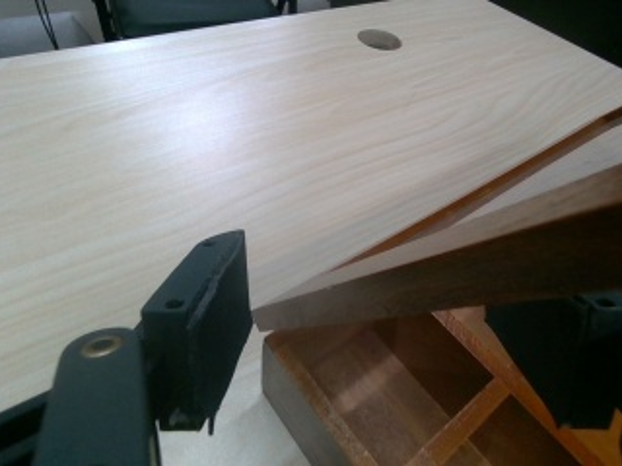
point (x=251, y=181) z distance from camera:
28.7 cm.
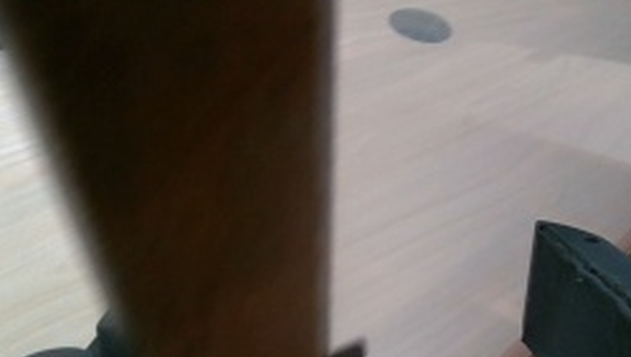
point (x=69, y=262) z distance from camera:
24.3 cm.
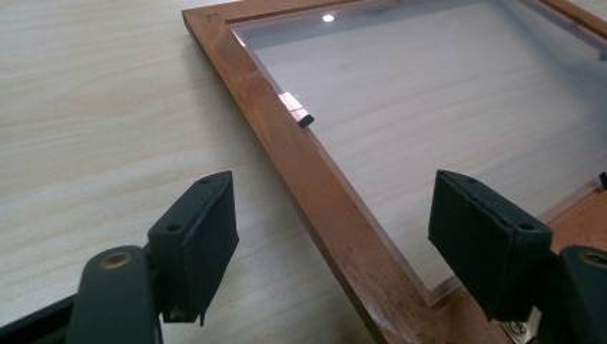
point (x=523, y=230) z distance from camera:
6.5 cm.
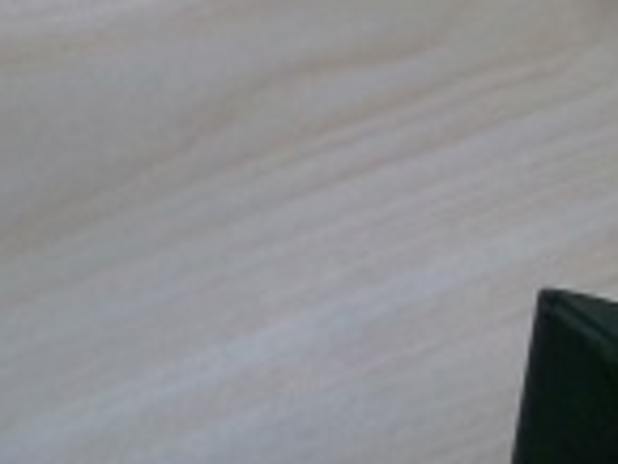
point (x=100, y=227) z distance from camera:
13.8 cm.
